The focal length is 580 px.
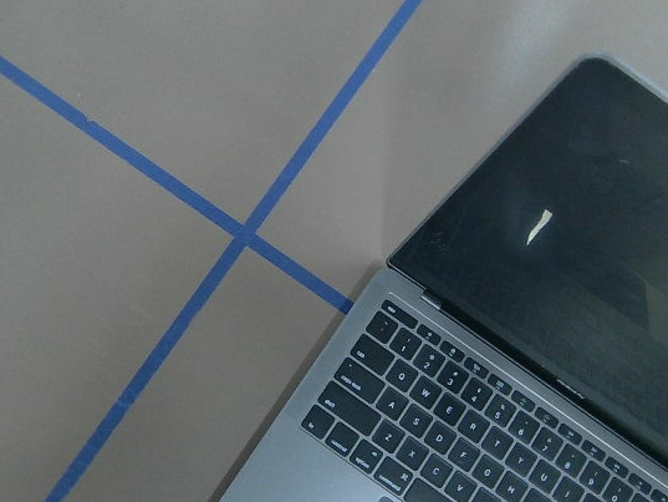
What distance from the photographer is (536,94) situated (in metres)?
0.424

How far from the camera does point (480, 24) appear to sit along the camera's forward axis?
0.426 metres

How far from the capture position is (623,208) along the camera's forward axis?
263 millimetres

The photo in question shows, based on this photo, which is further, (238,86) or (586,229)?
(238,86)

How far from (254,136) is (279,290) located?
11.0 cm

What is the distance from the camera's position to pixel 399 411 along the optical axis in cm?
38.5

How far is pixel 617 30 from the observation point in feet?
1.425

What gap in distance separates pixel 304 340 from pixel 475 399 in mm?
122

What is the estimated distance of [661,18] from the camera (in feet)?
1.439

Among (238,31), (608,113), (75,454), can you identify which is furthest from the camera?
(238,31)

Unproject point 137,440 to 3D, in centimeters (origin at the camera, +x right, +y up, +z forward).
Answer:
(-12.9, -12.4, 37.5)

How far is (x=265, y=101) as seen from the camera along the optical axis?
1.336ft

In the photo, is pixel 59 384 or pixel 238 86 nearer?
pixel 59 384

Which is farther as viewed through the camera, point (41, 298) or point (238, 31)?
point (238, 31)

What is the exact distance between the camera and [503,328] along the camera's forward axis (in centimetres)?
38.6

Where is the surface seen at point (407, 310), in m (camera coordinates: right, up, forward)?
(0.050, -0.041, 0.394)

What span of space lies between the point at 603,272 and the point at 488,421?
0.463ft

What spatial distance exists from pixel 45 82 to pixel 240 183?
6.05 inches

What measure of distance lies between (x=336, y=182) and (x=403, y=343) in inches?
4.71

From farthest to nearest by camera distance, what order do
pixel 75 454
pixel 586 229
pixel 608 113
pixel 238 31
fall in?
pixel 238 31 → pixel 75 454 → pixel 586 229 → pixel 608 113

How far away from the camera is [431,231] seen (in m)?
0.345

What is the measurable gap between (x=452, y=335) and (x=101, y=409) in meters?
0.239

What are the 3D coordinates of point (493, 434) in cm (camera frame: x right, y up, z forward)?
(10.6, -12.2, 38.8)
